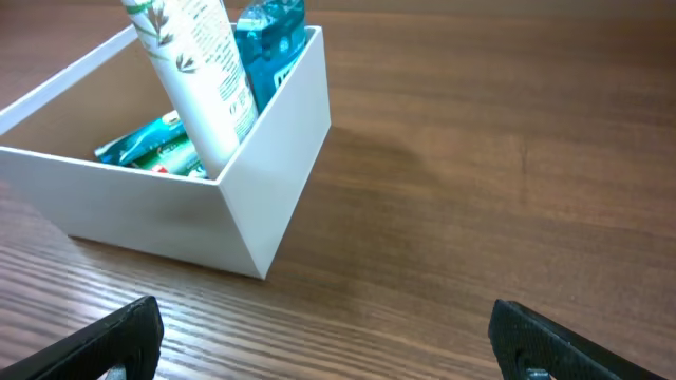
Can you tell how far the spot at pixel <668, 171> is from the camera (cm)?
From the lens, the spot at pixel <668, 171> is about 29.1 cm away.
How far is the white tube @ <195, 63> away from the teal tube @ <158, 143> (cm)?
The distance of the white tube @ <195, 63> from the teal tube @ <158, 143> is about 15.4 cm.
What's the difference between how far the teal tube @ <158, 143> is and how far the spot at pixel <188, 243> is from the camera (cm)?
The depth offset of the teal tube @ <158, 143> relative to the spot at pixel <188, 243> is 6.8 cm.
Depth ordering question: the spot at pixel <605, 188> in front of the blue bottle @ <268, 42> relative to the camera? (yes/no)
No
